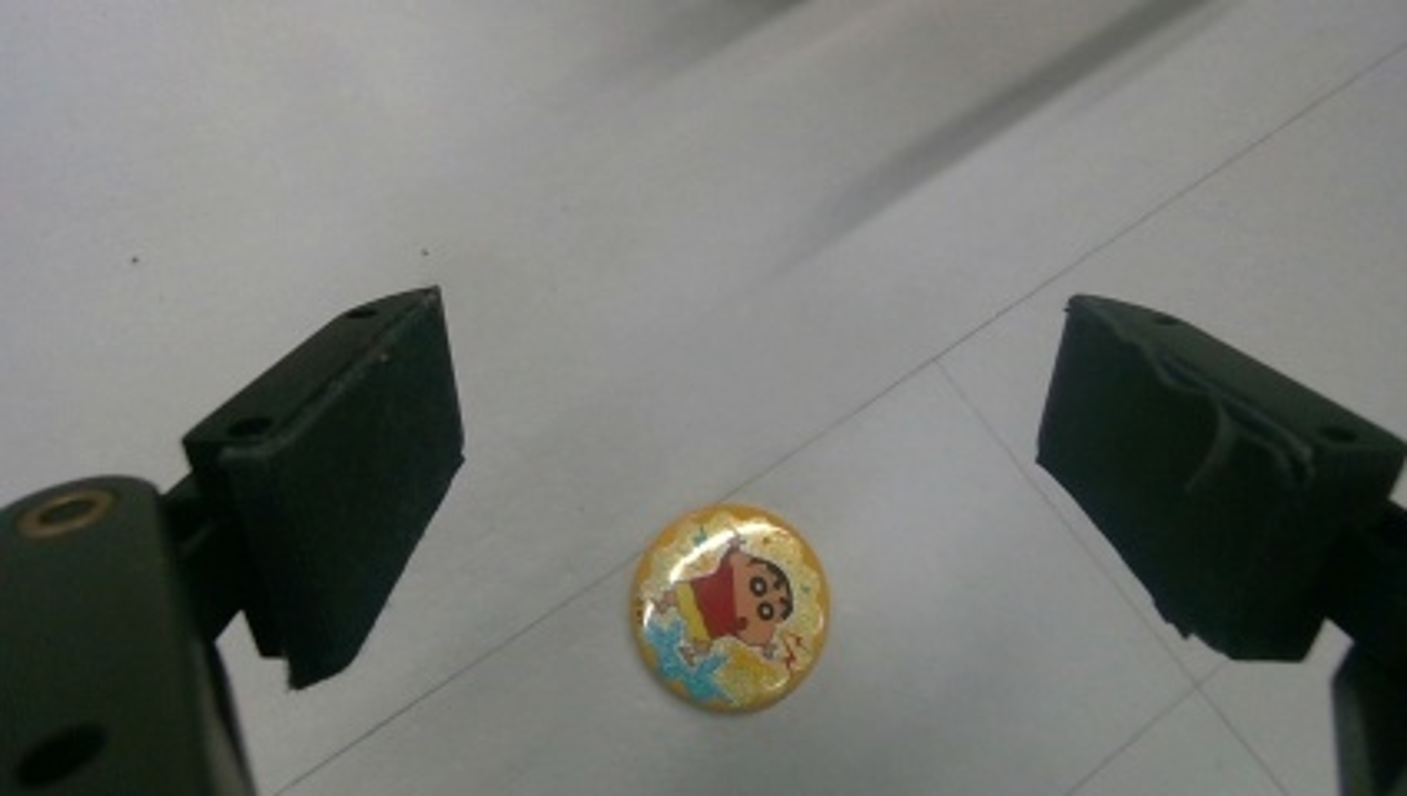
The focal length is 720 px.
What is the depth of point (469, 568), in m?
0.17
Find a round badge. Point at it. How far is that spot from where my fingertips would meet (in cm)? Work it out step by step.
Where the fingertips would meet: pixel (735, 367), depth ≈ 10.8 cm
Round badge: pixel (731, 601), depth ≈ 15.8 cm
Ahead = object depth - fingertip depth = 15.8 - 10.8 = 5.0 cm
Right of the fingertips ≈ 0.1 cm
Down from the fingertips ≈ 4.9 cm
Total distance = sqrt(ahead^2 + right^2 + down^2) = sqrt(5.0^2 + 0.1^2 + 4.9^2) = 7.0 cm
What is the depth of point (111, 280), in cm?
18.7
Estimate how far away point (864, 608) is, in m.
0.16
